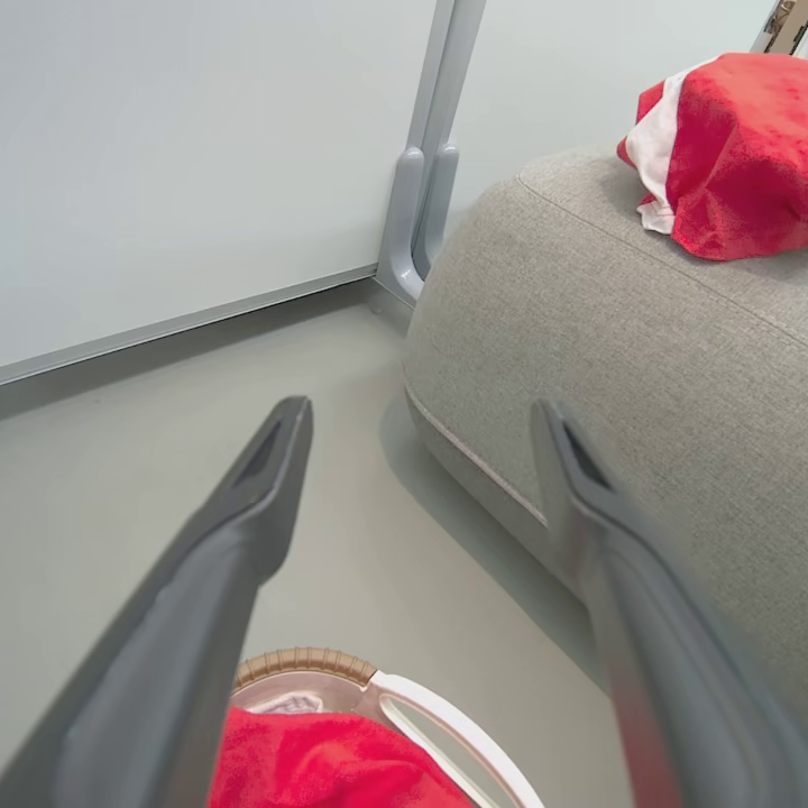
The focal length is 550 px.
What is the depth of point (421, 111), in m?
0.636
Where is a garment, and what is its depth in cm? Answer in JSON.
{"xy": [776, 147], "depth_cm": 29.2}
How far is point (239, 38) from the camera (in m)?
0.443
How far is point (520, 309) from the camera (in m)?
0.392
